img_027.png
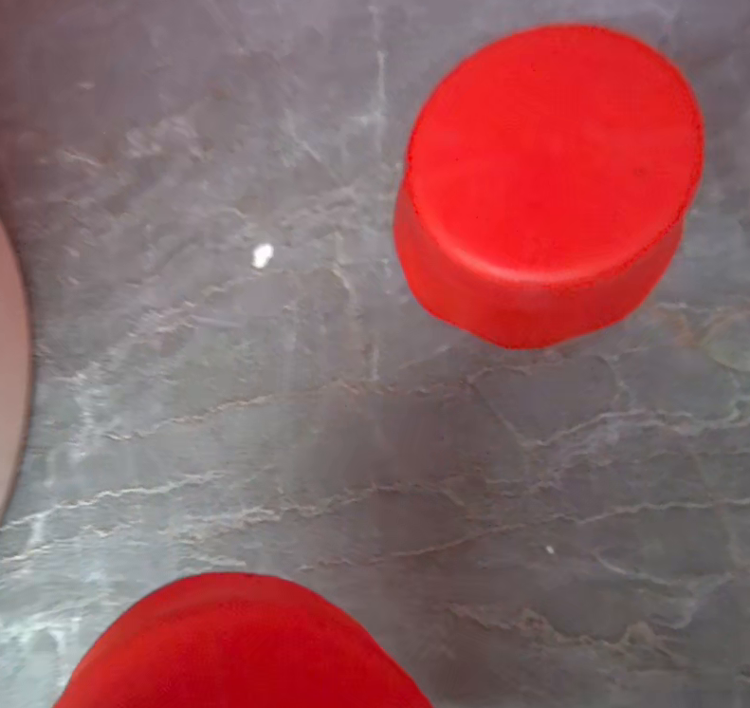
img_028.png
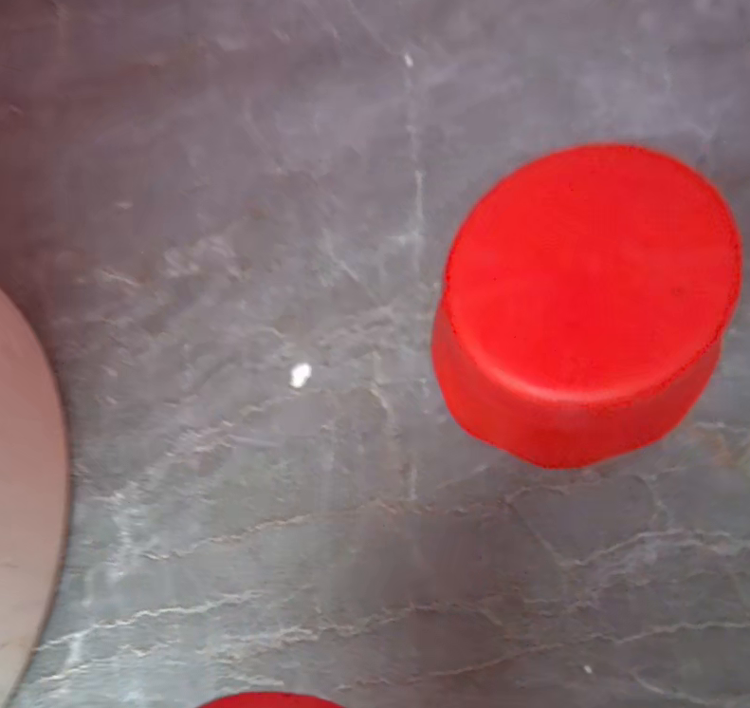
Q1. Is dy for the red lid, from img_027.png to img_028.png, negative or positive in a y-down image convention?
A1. positive

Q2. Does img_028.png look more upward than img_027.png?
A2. yes

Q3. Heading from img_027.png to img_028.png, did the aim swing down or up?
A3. up

